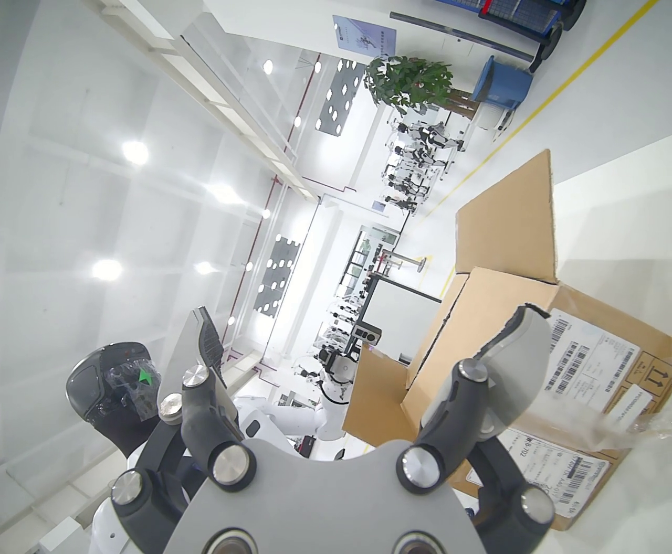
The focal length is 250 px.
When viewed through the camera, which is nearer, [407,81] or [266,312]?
[407,81]

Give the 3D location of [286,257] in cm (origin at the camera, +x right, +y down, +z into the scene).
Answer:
(-124.6, -41.3, 630.4)

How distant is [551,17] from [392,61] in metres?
1.458

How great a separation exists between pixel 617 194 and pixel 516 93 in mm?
2884

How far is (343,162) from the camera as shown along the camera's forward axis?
5778mm

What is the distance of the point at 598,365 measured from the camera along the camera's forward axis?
0.226 m

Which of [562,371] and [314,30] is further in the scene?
[314,30]

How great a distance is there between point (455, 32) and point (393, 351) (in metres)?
2.945

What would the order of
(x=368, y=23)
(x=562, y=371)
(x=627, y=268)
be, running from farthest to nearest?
(x=368, y=23), (x=627, y=268), (x=562, y=371)

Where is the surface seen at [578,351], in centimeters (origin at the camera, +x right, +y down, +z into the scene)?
(21.7, 6.8, 22.6)

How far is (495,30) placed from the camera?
7.036 feet

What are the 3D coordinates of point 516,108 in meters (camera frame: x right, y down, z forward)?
(1.860, -1.753, 2.579)

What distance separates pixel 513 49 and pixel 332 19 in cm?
179.6

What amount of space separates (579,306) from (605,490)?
213mm

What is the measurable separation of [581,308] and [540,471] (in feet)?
0.552

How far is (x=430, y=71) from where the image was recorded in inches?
101.81

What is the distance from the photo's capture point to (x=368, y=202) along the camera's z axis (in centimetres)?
586.2

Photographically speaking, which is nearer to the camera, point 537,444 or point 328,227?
point 537,444

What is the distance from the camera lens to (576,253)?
0.444 metres

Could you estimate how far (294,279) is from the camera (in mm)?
6292

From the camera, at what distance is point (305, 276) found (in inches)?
245.57

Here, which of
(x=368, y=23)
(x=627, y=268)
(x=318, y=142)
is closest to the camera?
(x=627, y=268)

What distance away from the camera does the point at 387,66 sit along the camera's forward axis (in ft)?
8.887
